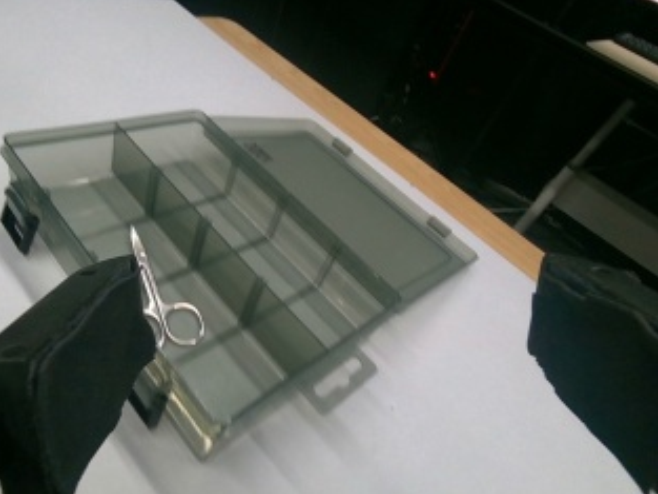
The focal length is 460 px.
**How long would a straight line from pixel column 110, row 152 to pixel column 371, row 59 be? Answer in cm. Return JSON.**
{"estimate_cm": 141.2}

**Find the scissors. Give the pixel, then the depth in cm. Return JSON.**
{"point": [156, 295], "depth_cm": 24.2}

